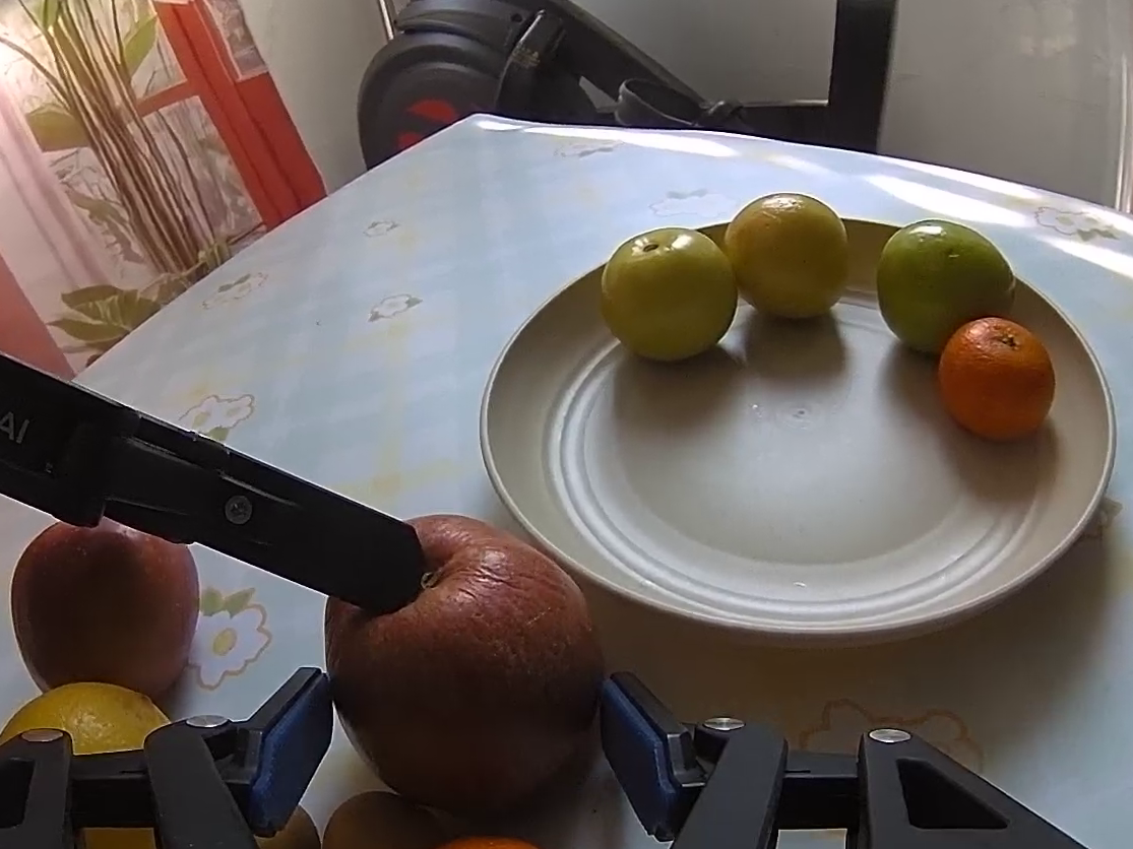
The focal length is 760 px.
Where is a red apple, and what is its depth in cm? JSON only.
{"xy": [464, 697], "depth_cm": 12.7}
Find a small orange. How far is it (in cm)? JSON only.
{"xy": [996, 376], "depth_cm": 17.7}
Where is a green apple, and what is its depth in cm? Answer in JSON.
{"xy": [668, 298], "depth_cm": 24.0}
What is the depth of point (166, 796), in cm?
7.7
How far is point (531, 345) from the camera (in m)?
0.263
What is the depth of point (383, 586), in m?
0.130
